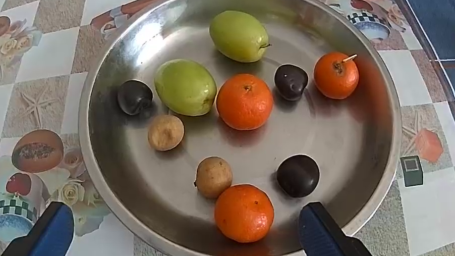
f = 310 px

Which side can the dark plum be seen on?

right

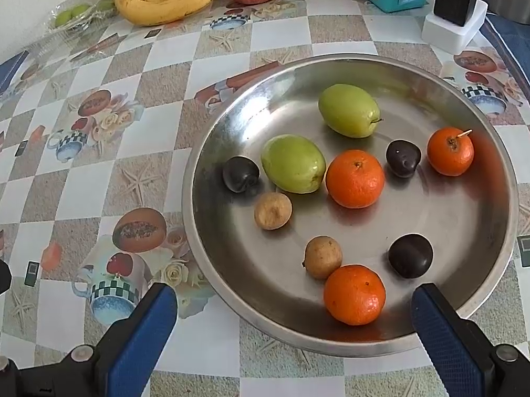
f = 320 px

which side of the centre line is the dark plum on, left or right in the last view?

right

